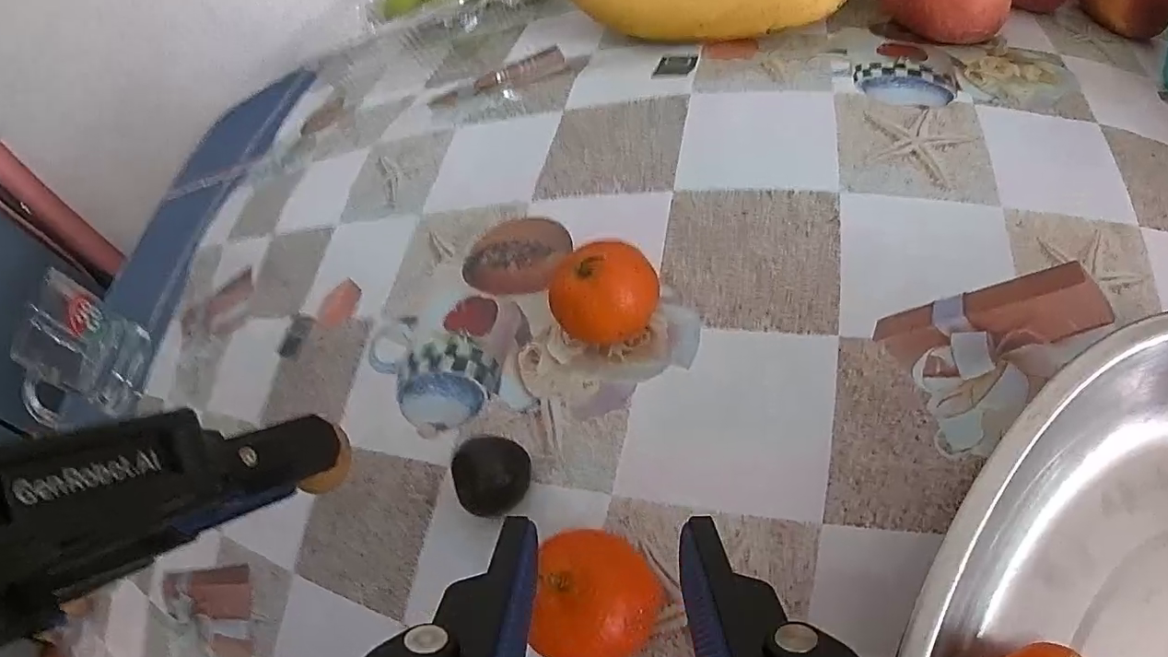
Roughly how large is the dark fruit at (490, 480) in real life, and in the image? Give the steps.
Physical size ~ 2.6 cm
Edges: (490, 436), (490, 516)
Size in the image = 516 - 436 = 80 px
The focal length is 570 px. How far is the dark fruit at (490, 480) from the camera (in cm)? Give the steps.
Distance from the camera = focal length * physical size / size in the image = 570 * 2.6 / 80 = 18.5 cm
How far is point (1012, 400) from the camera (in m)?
0.143
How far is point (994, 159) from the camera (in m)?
0.174
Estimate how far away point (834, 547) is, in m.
0.148
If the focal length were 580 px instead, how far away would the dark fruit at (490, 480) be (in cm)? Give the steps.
Distance from the camera = focal length * physical size / size in the image = 580 * 2.6 / 80 = 18.9 cm
